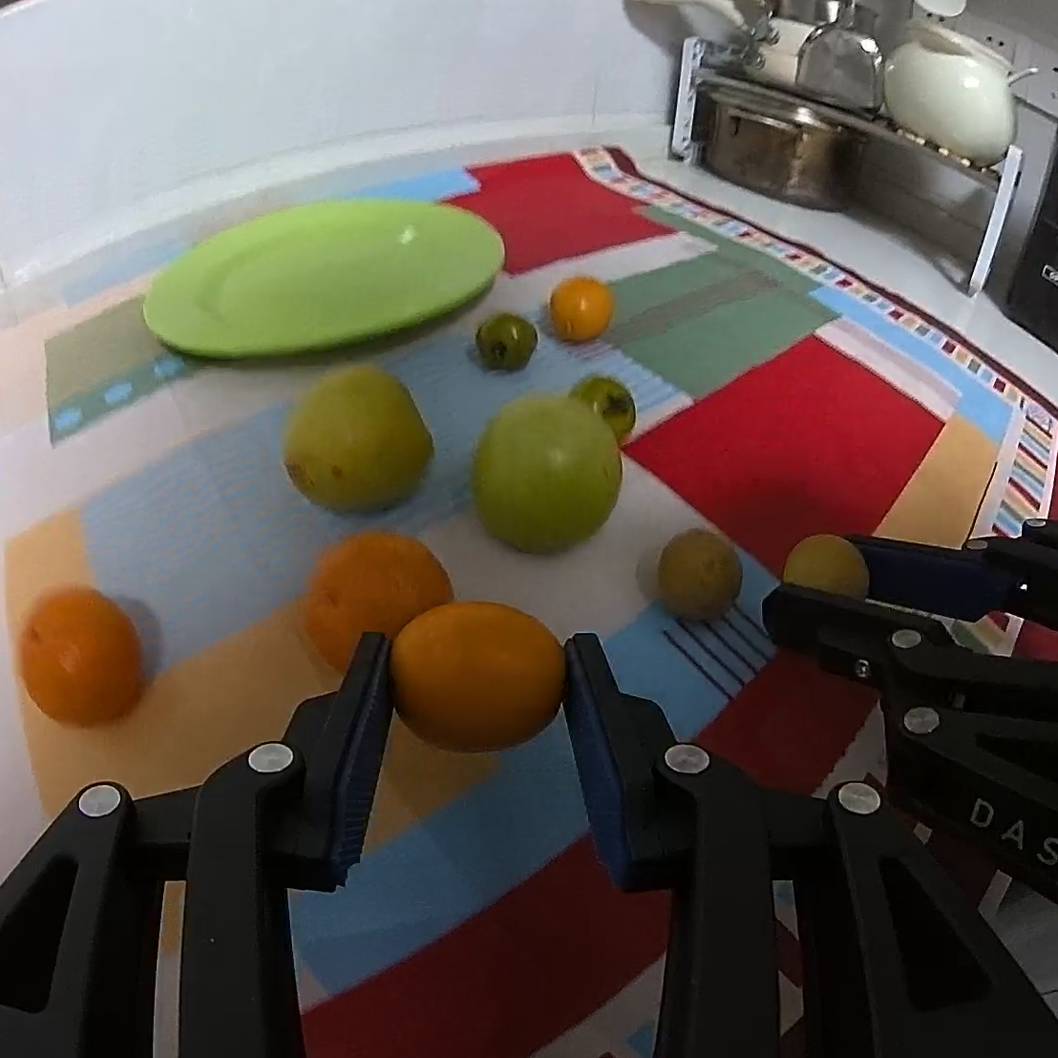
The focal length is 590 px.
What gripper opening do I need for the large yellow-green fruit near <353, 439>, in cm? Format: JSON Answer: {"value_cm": 4.7}
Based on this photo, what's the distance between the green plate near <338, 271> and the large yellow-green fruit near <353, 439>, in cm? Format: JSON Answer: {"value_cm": 21.0}
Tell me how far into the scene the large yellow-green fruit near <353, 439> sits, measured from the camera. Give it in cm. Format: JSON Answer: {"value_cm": 17.6}
